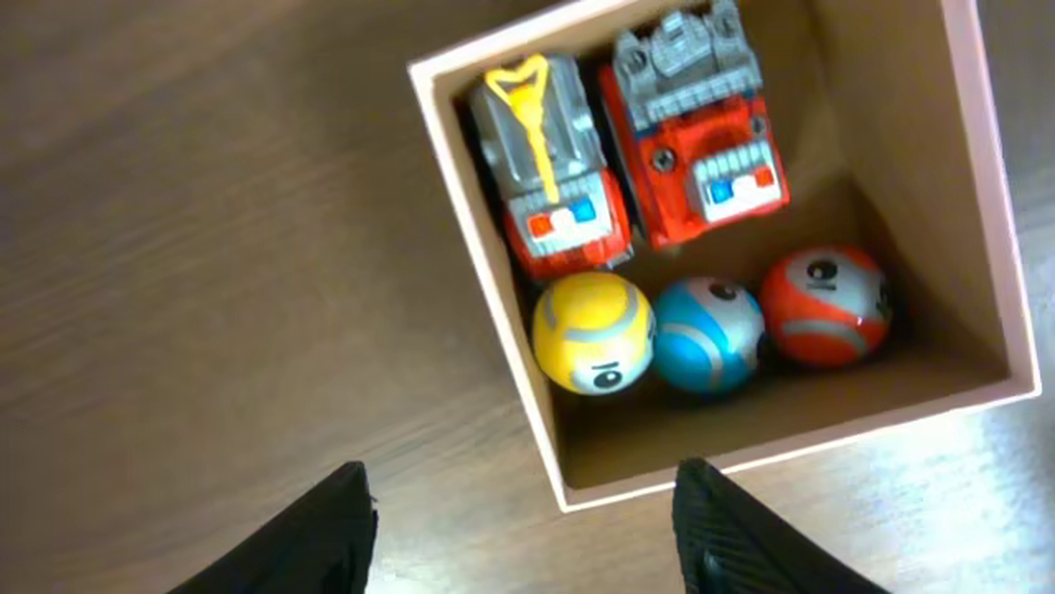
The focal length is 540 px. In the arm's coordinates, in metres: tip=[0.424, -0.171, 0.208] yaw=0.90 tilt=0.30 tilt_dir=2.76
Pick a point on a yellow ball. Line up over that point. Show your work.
Yellow ball: at (595, 322)
Spot straight below the gripper: (556, 322)
Gap right in the picture ≈ 0.017 m
Gap up in the picture ≈ 0.001 m
Picture right, in the arm's axes = (cos(yaw), sin(yaw)) = (cos(0.90), sin(0.90)) = (0.622, 0.783)
Picture up, in the arm's axes = (-sin(yaw), cos(yaw)) = (-0.783, 0.622)
Move = gap right × picture right + gap up × picture up = 0.017 × (0.622, 0.783) + 0.001 × (-0.783, 0.622) = (0.010, 0.014) m
New position = tip + move = (0.424, -0.171) + (0.010, 0.014) = (0.434, -0.157) m
Length of the move = √(0.010² + 0.014²) = 0.017 m
Lined up before the move (within 0.02 m)? 0.017 < 0.02, so yes
